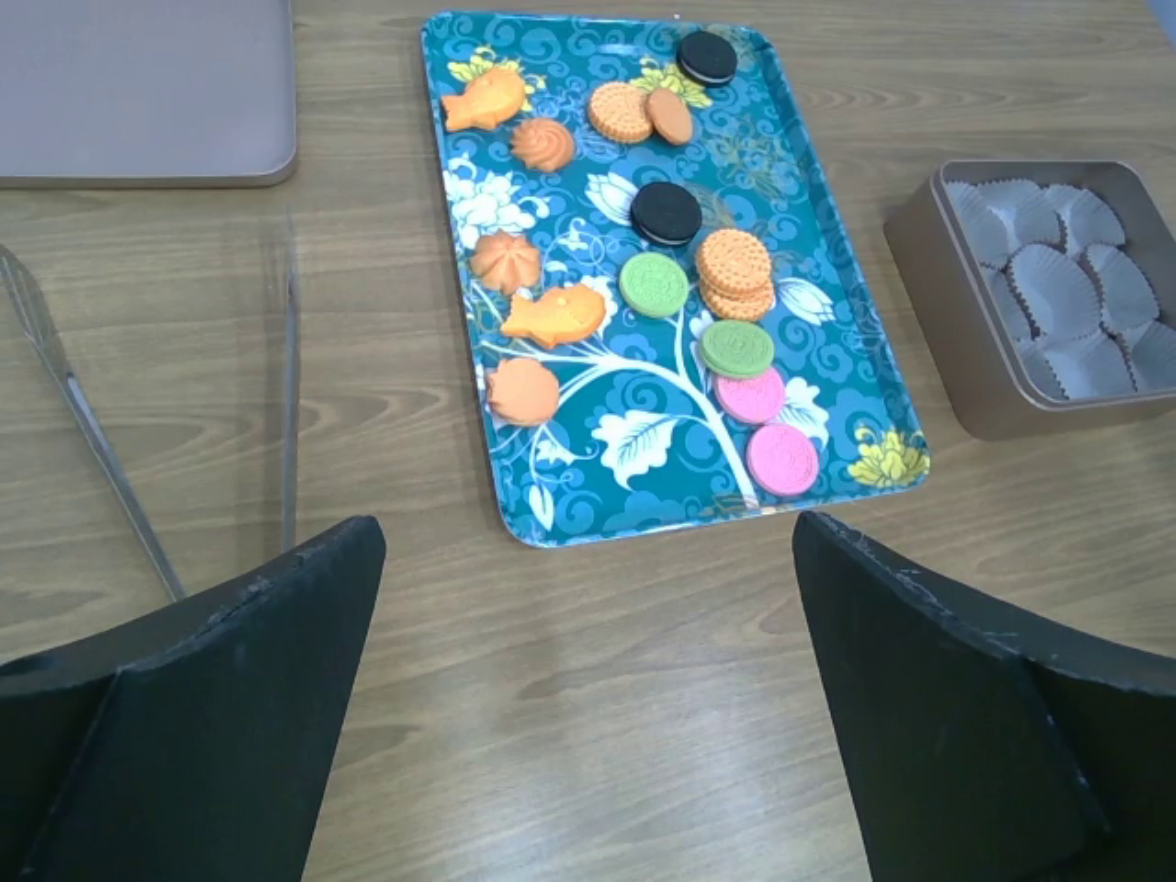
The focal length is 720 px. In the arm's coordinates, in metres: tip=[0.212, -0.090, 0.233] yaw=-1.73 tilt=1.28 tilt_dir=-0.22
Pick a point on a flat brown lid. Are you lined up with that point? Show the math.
Flat brown lid: pixel (147, 92)
Where the gripper would land if lowered vertically: (496, 656)
Offset right in the image ~ -0.221 m
Offset up in the image ~ 0.315 m
Image right, in the arm's axes = (cos(yaw), sin(yaw)) = (cos(-1.73), sin(-1.73)) = (-0.159, -0.987)
Image up, in the arm's axes = (-sin(yaw), cos(yaw)) = (0.987, -0.159)
Move = offset right * image right + offset up * image up = -0.221 * (-0.159, -0.987) + 0.315 * (0.987, -0.159) = (0.346, 0.168) m
Target = tip + move = (0.212, -0.090) + (0.346, 0.168) = (0.558, 0.078) m
Distance to move = sqrt(0.346**2 + 0.168**2) = 0.385 m
Lined up (within 0.02 m)? 0.385 >= 0.02, so no
